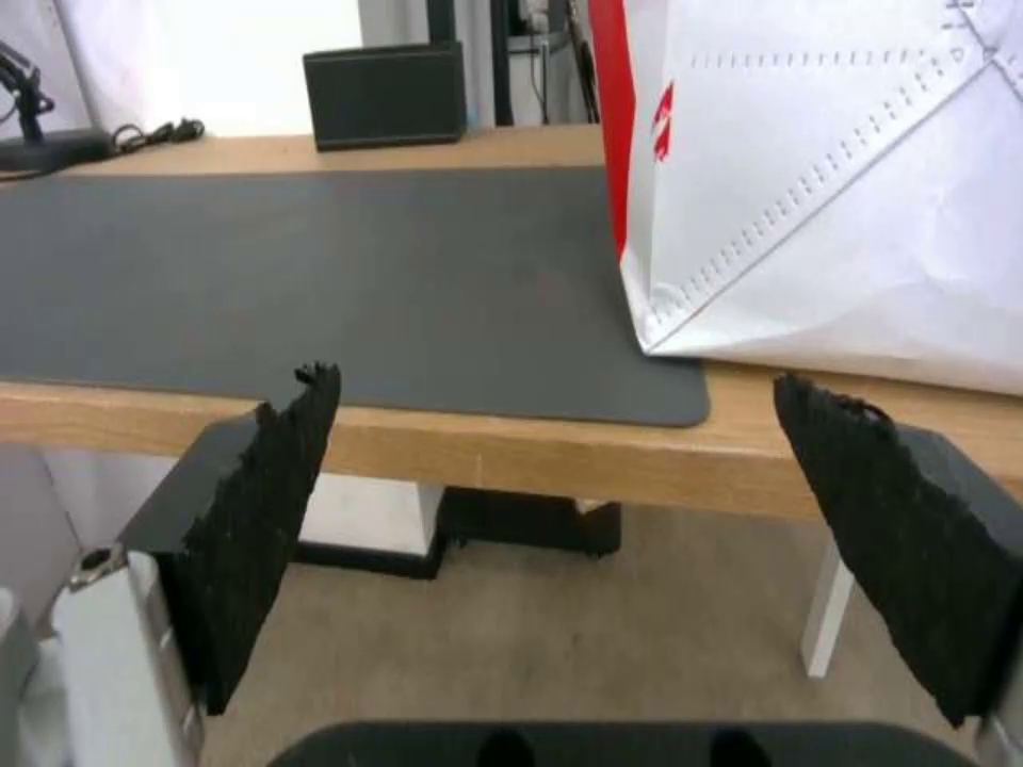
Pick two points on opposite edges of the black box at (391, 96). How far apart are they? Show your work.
Physical size ≈ 21.0 cm
Edge pixels: (310, 103), (464, 90)
Size in the image = √((464 - 310)² + (103 - 90)²) = 155 px
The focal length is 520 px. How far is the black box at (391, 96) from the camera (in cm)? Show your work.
Distance from the camera = focal length · physical size / size in the image = 520 · 21.0 / 155 = 70.5 cm
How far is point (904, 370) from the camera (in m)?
0.21
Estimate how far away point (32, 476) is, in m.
1.26
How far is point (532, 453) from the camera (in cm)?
21.7
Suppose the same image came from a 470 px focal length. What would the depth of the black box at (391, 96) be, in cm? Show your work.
Distance from the camera = focal length · physical size / size in the image = 470 · 21.0 / 155 = 63.7 cm
